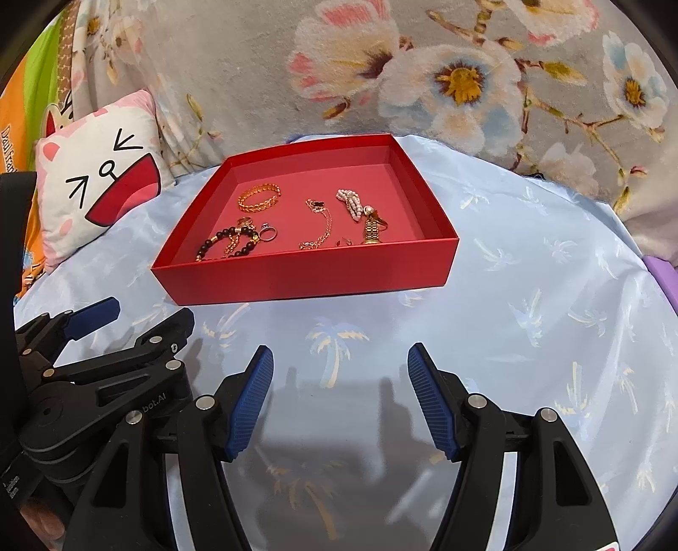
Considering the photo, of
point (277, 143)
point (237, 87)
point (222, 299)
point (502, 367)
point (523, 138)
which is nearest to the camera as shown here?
point (502, 367)

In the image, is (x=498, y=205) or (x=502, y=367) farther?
(x=498, y=205)

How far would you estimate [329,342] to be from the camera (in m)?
0.18

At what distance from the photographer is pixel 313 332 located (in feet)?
0.61

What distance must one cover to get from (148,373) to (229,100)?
48.6 cm

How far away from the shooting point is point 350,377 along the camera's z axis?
0.513 feet

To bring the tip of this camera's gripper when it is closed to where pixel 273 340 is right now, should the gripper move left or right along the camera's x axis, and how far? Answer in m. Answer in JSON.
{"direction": "left", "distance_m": 0.049}

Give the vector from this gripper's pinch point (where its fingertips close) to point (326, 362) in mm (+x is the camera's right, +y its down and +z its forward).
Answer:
(-11, 14, 37)

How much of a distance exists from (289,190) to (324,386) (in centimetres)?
26.6

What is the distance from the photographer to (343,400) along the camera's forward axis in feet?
0.48

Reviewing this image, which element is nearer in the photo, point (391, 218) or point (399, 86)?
point (391, 218)

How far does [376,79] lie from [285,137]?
205 mm

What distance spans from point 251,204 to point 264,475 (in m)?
0.30

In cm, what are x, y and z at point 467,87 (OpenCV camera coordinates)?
(17.6, -27.5, 25.4)

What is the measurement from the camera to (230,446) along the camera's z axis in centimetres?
6.2

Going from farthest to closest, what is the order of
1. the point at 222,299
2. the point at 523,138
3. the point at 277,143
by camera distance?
1. the point at 277,143
2. the point at 523,138
3. the point at 222,299

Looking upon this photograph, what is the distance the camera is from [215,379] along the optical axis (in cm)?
15.7

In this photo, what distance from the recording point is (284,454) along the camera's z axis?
0.394ft

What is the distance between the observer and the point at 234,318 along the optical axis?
198 millimetres

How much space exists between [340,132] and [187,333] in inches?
15.33

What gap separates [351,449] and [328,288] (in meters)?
0.12

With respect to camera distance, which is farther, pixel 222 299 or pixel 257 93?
pixel 257 93

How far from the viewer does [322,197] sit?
1.017 ft

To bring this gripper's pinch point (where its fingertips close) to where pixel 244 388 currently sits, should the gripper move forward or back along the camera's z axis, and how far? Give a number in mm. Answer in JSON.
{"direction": "back", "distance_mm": 45}

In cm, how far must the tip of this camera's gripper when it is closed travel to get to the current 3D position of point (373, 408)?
4.1

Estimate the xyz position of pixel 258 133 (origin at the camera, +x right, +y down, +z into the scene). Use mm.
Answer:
(-155, -286, 419)

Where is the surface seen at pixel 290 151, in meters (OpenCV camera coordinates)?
(-0.073, -0.192, 0.340)
